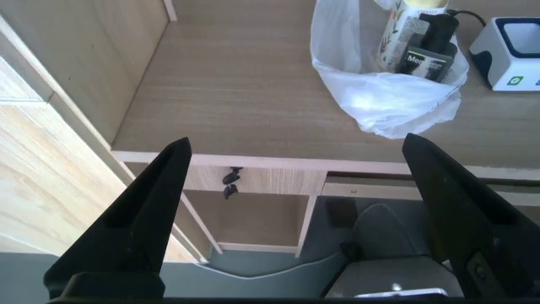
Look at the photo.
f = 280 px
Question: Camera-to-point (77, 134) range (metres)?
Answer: 0.341

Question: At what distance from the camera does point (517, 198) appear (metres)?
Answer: 0.485

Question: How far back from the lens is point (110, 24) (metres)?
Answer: 0.380

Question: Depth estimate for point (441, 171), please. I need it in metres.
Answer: 0.103

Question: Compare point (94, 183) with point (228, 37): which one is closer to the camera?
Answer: point (94, 183)

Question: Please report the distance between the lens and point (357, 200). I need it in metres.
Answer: 1.104

